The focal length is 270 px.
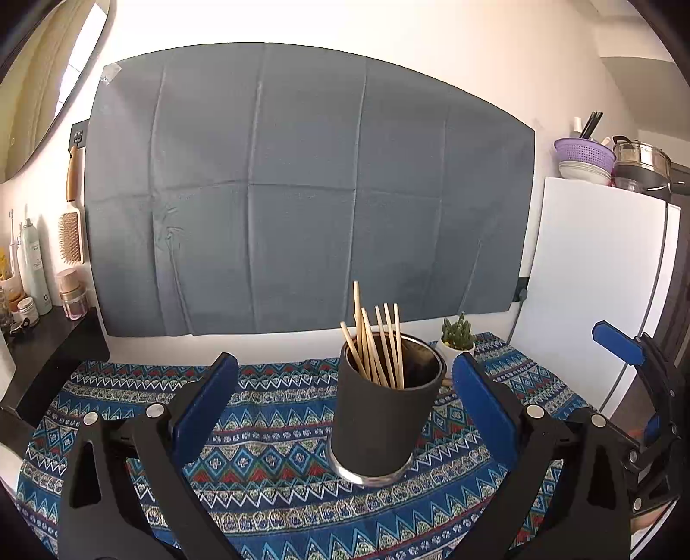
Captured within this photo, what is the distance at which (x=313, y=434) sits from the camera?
32.0 cm

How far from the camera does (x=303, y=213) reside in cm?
48.4

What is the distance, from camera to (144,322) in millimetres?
452

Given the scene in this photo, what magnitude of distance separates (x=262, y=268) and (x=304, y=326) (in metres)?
0.16

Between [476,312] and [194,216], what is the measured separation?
2.515ft

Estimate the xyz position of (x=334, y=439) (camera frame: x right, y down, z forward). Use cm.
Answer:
(-1.2, 18.9, 27.8)

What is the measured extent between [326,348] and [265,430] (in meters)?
0.30

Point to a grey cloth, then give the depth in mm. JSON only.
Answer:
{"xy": [302, 194], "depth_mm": 472}

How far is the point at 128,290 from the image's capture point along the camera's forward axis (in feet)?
1.38

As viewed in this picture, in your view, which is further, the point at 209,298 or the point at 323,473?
the point at 209,298

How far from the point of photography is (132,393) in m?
0.31

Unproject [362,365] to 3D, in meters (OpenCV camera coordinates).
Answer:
(0.020, 0.090, 0.274)

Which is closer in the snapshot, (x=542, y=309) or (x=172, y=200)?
(x=172, y=200)

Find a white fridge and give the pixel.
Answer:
(595, 280)

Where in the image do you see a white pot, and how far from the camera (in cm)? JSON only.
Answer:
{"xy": [457, 340], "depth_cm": 44.0}

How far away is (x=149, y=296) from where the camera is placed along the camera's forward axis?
0.44m

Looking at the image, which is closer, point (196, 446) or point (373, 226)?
point (196, 446)

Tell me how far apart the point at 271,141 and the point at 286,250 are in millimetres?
209

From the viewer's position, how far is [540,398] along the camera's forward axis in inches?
14.99

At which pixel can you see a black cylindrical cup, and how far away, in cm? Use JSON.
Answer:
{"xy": [382, 422], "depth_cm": 21.7}

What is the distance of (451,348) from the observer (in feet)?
1.41

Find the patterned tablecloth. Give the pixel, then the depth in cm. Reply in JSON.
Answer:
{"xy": [268, 457], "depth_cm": 27.2}
